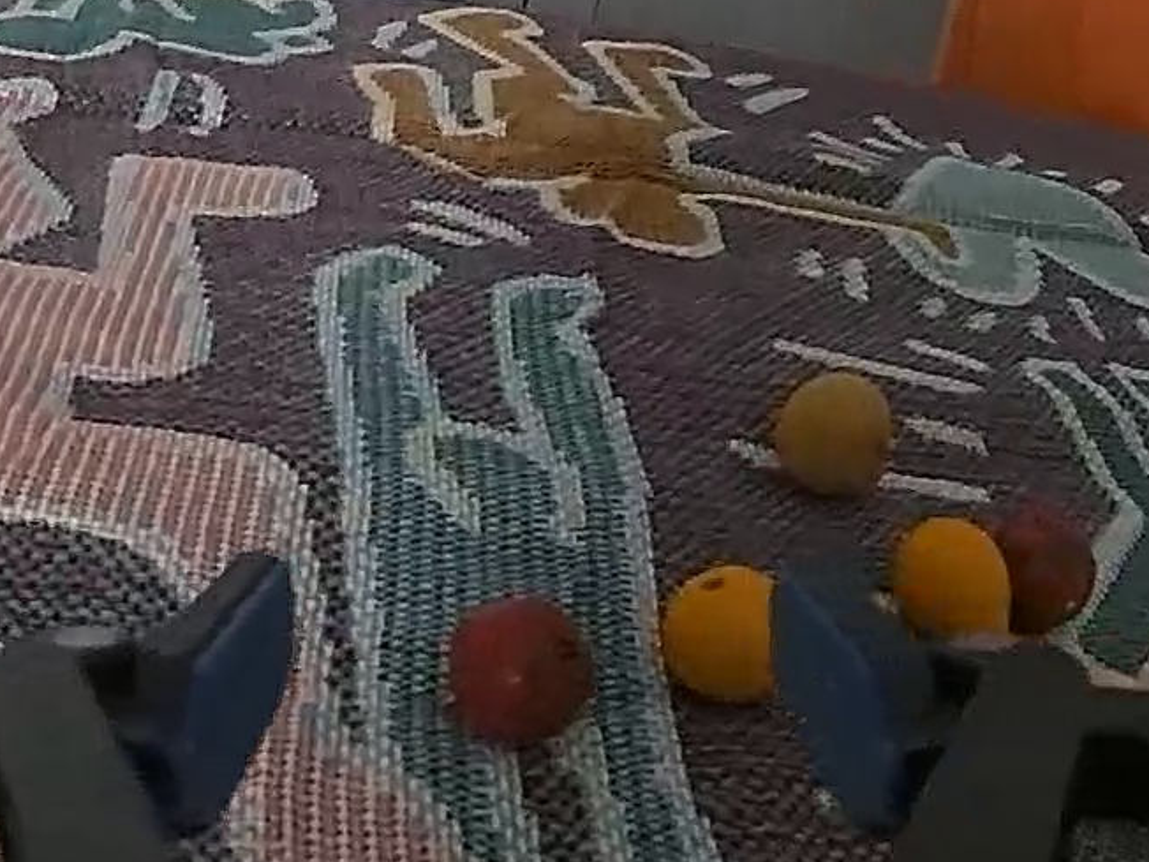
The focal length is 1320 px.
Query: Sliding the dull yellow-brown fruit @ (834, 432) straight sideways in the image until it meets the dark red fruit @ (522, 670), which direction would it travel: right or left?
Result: Left.
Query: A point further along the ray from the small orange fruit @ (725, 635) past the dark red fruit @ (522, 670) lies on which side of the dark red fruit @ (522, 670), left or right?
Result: Left.
